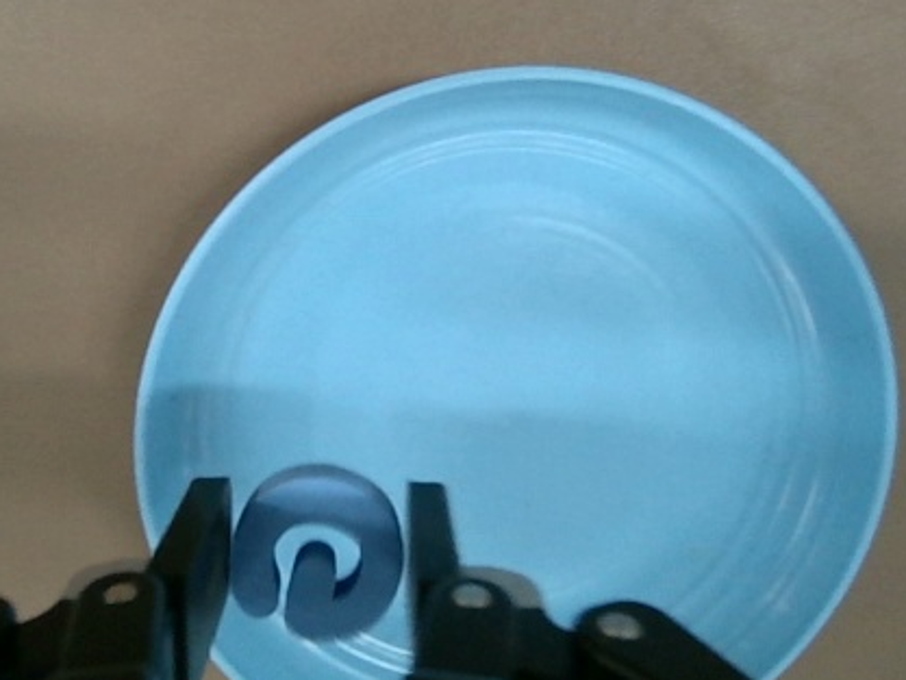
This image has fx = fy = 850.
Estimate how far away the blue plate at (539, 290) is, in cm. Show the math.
Physical span ~ 19.3 cm
Edges: (137, 456), (887, 332)
Span in pixels = sqrt((887 - 137)**2 + (456 - 332)**2) = 760 px
Depth = focal length * physical span / span in pixels = 850 * 19.3 / 760 = 21.6 cm
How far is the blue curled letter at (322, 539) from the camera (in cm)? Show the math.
Physical span ~ 2.9 cm
Edges: (293, 629), (345, 472)
Span in pixels = sqrt((345 - 293)**2 + (629 - 472)**2) = 165 px
Depth = focal length * physical span / span in pixels = 850 * 2.9 / 165 = 14.9 cm
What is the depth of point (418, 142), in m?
0.215
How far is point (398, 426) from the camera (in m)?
0.236
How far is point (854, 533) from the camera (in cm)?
22.4
